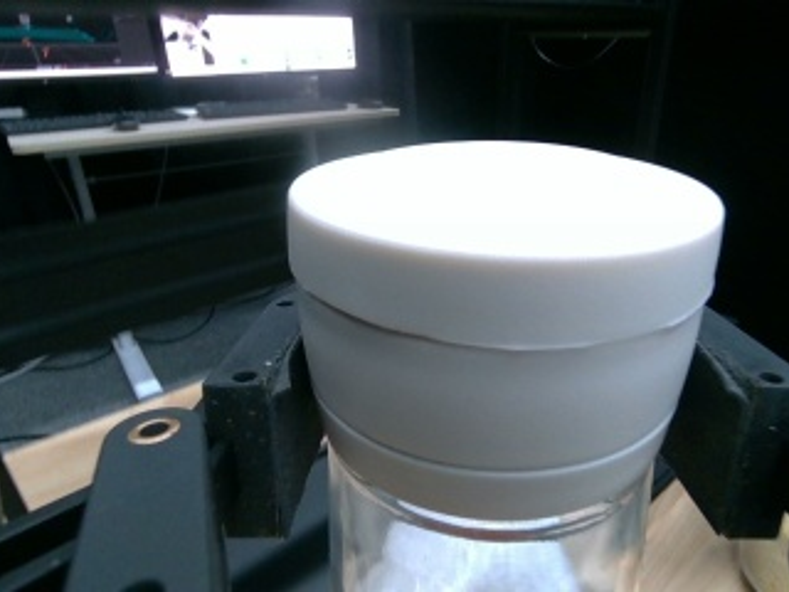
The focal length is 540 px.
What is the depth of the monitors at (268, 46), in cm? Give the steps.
Real span ≈ 58.3 cm
Edges: (166, 46), (353, 46)
Apparent span = 353 − 166 = 187 px
Distance from the camera = focal length × real span ÷ apparent span = 540 × 58.3 ÷ 187 = 168.4 cm
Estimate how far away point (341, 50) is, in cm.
179.7
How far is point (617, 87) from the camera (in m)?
1.359
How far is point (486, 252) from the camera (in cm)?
5.1
